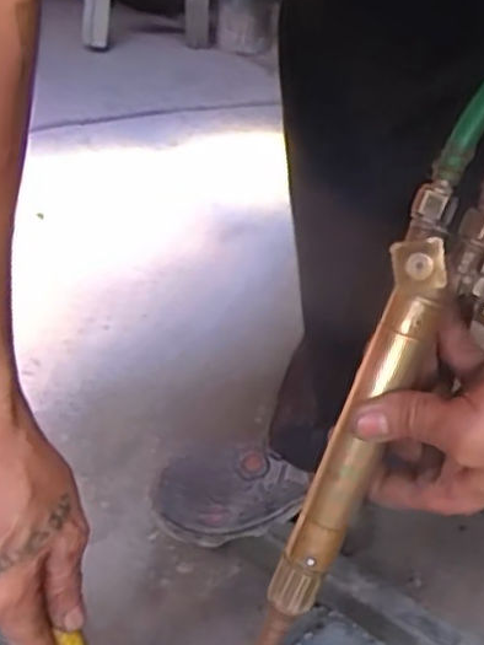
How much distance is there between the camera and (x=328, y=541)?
1.200 ft

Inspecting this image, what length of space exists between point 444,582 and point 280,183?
1228 millimetres

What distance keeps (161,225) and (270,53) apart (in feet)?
3.027

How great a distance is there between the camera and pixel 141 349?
1.025 m

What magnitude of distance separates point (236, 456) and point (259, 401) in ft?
0.857

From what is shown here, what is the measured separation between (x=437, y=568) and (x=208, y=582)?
0.757 ft

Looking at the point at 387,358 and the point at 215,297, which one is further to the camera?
the point at 215,297

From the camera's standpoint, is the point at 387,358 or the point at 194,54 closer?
the point at 387,358

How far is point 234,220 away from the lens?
1.341 metres

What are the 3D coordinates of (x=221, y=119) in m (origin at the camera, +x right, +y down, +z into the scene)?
(-0.040, -0.456, 1.826)

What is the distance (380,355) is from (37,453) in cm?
16.9

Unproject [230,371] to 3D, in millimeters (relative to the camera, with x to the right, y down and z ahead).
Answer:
(-14, 68, 1015)

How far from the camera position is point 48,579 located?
0.374 m

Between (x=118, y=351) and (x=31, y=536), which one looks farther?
(x=118, y=351)

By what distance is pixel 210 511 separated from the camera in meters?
0.651

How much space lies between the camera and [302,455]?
0.642 metres

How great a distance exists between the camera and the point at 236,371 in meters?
1.015

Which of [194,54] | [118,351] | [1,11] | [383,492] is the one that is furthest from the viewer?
[194,54]

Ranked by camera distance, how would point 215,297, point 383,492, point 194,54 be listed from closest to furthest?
point 383,492 → point 215,297 → point 194,54

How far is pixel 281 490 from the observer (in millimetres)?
658

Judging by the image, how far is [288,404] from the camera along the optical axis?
2.186 ft

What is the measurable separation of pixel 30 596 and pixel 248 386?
24.76 inches

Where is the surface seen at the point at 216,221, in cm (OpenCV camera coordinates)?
(-3.9, -16.6, 132.6)
